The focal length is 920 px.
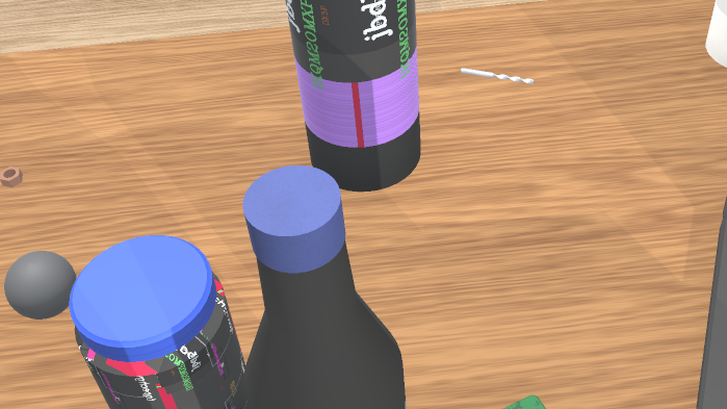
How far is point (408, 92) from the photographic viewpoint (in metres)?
0.564

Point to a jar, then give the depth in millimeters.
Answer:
(161, 344), 405 millimeters

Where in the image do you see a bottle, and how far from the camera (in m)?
[316,326], 0.303 m

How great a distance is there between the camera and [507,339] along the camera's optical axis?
1.694 feet

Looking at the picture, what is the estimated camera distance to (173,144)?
0.651 meters

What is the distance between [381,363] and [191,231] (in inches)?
11.38

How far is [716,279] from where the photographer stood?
52.1 centimetres

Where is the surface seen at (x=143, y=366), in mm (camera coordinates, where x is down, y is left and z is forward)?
(72, 98, 412)

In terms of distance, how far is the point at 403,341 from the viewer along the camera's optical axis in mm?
521

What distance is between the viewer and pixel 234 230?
0.589m

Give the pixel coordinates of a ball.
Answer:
[40, 284]

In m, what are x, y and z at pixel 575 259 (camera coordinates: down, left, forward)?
(0.033, -0.128, 0.552)

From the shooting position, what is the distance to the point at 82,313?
0.413m

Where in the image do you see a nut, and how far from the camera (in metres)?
(10,176), 0.639 metres

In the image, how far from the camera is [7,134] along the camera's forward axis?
0.671m
